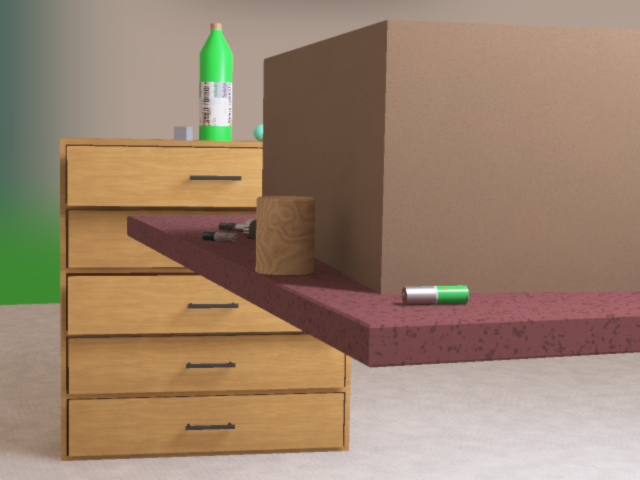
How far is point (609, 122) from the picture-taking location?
0.960m

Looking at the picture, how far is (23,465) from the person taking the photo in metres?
2.933

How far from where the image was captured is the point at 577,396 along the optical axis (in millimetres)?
3809

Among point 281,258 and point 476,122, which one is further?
point 281,258

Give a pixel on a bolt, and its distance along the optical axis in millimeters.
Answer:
(246,228), 1350 millimeters

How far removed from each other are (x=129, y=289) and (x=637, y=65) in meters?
2.102

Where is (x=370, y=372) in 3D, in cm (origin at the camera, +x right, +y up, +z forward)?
(18.1, -47.5, 412.0)

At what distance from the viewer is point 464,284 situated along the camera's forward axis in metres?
0.948

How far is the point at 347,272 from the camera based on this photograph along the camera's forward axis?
1.046m

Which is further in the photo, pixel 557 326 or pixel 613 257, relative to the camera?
pixel 613 257

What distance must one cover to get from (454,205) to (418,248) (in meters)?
0.046

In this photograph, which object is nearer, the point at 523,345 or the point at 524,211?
the point at 523,345

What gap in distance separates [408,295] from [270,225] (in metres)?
0.200

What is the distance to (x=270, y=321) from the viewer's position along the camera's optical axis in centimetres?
298.3

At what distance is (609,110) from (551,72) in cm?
6.1

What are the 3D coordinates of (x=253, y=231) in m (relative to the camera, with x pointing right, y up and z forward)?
(-0.078, 0.010, 1.354)

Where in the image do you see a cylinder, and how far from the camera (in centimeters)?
(285,235), 102.5 centimeters

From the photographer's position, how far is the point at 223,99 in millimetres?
3058

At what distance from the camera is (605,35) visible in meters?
0.952
